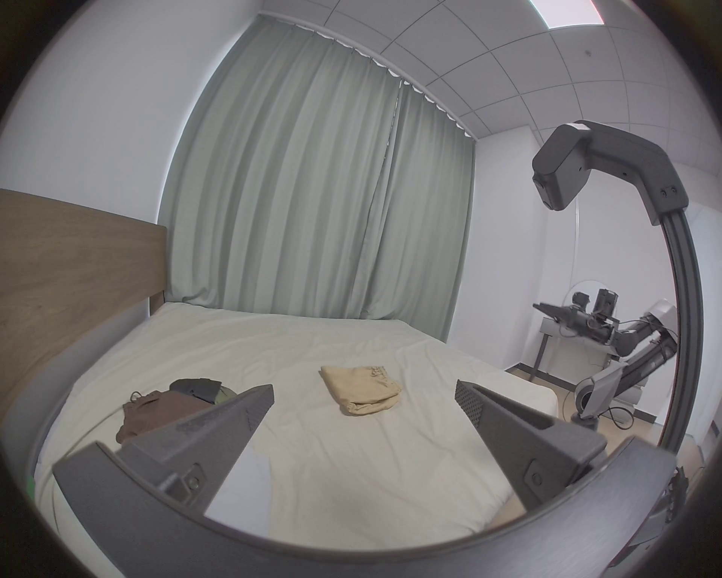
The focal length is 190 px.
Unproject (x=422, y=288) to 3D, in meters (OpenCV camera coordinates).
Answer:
(0.666, -0.013, 2.040)

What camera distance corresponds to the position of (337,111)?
47.73 inches

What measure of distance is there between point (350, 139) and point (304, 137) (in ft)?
1.238

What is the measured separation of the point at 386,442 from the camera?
44.3 centimetres

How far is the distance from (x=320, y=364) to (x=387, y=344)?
1.725 ft

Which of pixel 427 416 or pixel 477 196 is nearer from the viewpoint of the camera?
pixel 427 416

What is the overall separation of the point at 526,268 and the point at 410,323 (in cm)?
143.1

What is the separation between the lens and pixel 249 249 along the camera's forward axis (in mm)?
1207

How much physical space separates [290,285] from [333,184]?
819 mm

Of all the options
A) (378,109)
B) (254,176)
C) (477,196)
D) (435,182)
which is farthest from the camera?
(477,196)

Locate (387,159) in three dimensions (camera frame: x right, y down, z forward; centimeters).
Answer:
(23.0, -113.1, 149.7)

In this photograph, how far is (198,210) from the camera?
942 millimetres

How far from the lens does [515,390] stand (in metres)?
0.768

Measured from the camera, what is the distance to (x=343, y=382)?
2.125 ft

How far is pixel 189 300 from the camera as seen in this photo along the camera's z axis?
3.313ft

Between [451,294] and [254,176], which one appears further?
[451,294]

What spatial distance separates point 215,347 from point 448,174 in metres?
2.508

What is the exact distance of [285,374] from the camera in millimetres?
660

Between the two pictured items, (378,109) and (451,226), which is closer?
(378,109)

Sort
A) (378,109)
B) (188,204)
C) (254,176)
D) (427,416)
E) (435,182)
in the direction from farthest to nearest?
(435,182) > (378,109) > (254,176) > (188,204) > (427,416)

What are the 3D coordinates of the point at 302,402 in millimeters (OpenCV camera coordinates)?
(-180, 350, 539)

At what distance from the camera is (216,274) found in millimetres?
1111

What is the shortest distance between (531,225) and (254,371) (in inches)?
104.17
